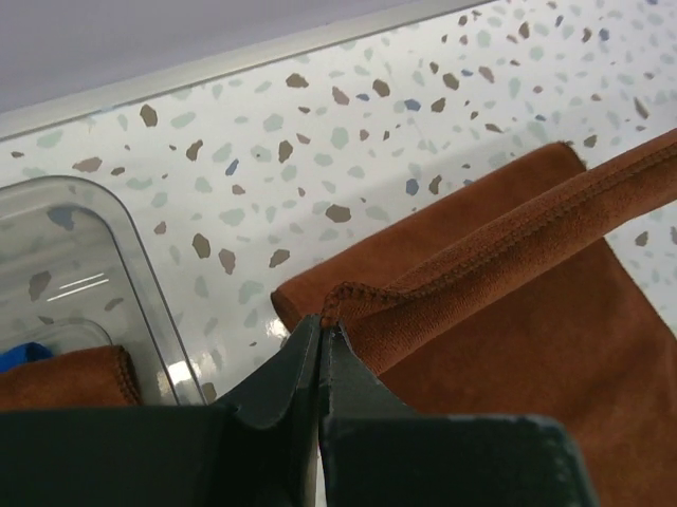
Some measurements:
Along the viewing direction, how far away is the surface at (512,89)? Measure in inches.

Around 15.9 in.

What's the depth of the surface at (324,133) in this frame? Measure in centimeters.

Somewhere near 36.0 cm.

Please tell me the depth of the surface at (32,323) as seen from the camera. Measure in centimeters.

28.9 cm, roughly.

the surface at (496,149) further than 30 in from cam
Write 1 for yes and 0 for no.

0

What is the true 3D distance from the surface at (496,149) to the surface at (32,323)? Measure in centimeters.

My estimate is 40.5 cm.

